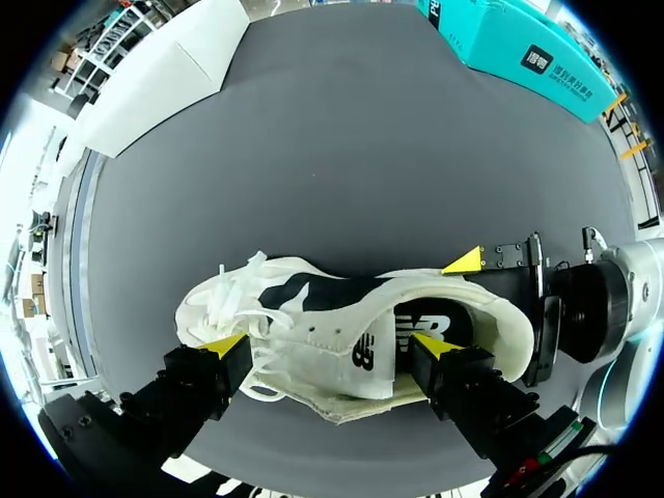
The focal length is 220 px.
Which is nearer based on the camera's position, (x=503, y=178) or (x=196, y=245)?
(x=503, y=178)

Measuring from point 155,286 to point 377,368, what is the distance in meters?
0.315

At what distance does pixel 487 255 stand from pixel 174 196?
0.370 m

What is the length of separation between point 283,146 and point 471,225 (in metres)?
0.218

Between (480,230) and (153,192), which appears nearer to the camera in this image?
(480,230)

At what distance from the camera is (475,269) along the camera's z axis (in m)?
0.148

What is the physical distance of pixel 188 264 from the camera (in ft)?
0.763

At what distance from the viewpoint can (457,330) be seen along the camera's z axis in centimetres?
14.4

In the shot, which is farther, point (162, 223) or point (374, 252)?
point (162, 223)

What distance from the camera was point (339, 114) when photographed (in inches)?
8.45

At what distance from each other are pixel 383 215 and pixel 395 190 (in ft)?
0.094

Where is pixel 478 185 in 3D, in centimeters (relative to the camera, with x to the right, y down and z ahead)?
(15.8, -7.4, 18.6)

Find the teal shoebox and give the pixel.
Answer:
(541,56)

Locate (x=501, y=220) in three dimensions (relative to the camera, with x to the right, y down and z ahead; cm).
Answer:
(18.3, -3.6, 18.0)

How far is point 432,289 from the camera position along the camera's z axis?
0.387ft

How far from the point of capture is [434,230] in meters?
0.192

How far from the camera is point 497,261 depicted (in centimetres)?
14.2

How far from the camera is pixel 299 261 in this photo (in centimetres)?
20.0
